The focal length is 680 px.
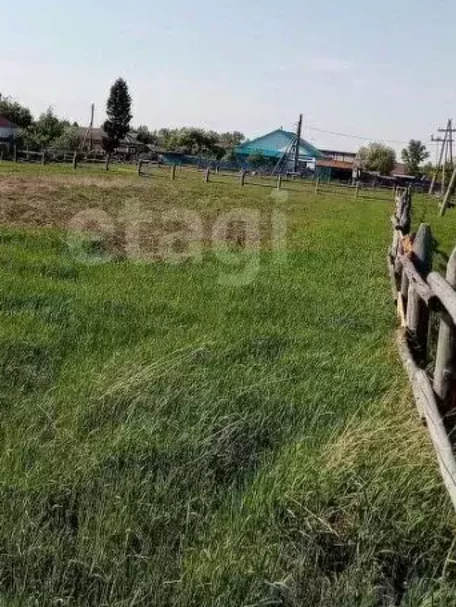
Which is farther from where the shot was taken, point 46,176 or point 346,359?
point 46,176

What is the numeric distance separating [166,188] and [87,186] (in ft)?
13.2

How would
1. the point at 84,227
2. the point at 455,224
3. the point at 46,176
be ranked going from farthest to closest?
the point at 46,176 → the point at 455,224 → the point at 84,227

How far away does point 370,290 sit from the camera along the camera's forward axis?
9.47 m

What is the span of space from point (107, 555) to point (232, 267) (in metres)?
7.63

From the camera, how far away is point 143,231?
14.5 metres

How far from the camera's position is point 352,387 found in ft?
17.1

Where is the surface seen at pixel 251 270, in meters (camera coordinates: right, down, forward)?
(0.34, -0.51, 10.29)

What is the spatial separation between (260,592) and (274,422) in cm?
166

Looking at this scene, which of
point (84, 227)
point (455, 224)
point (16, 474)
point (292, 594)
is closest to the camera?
point (292, 594)

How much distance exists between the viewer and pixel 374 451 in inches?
157

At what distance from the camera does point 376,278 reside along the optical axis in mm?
10661

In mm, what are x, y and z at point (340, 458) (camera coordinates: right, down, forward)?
(591, 809, 3809)

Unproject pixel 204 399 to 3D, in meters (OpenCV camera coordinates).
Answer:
(-0.16, 0.64, 4.71)

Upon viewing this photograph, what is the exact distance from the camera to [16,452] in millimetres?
3891

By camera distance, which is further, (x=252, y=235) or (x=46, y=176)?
(x=46, y=176)

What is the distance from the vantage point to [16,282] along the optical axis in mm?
7944

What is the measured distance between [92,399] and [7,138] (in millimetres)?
70574

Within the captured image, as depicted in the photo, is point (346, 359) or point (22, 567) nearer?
point (22, 567)

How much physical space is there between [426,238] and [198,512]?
12.3 ft

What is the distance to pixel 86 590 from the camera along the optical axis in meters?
2.95

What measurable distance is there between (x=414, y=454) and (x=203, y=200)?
21.4 metres

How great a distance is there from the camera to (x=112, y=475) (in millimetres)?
3742
